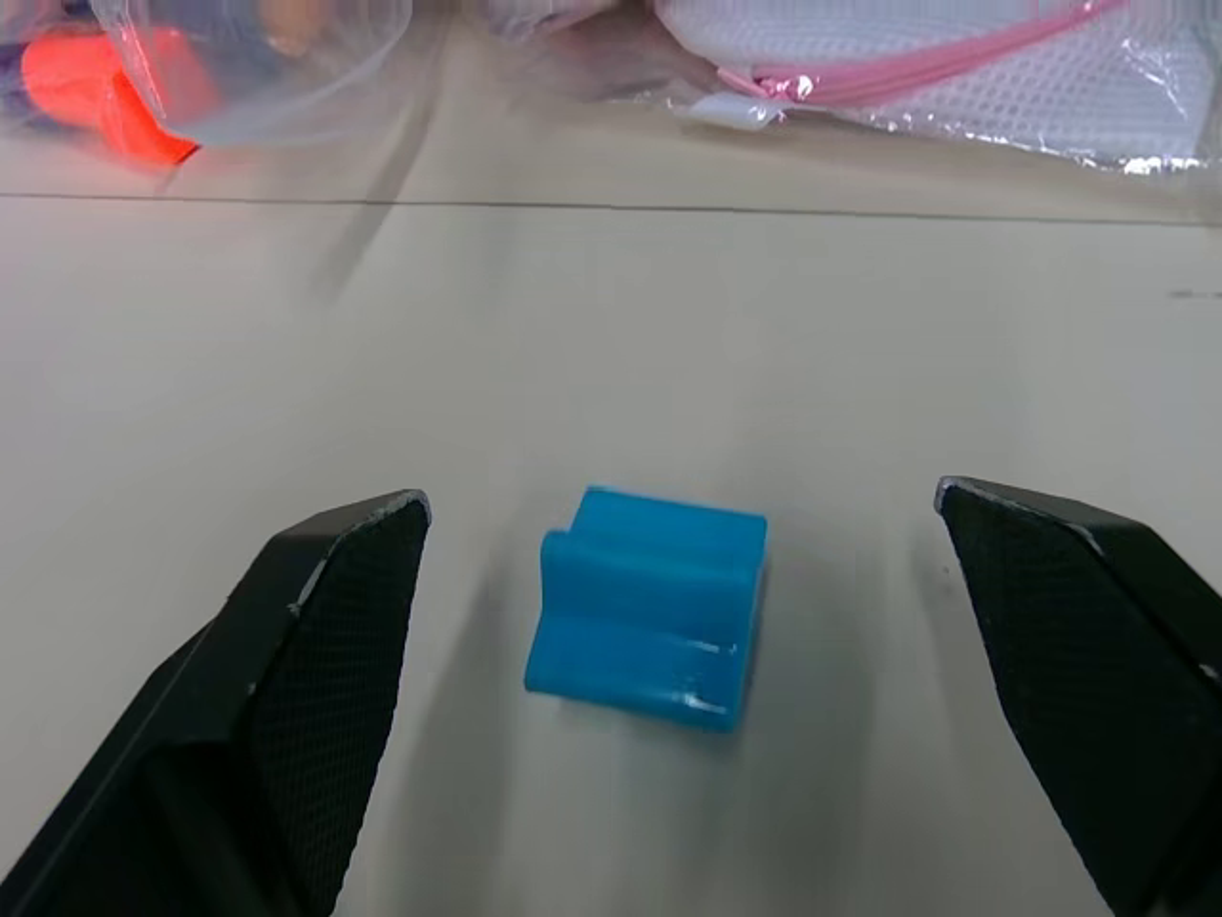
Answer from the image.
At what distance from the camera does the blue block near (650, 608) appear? 0.105 m
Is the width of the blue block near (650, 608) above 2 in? nope
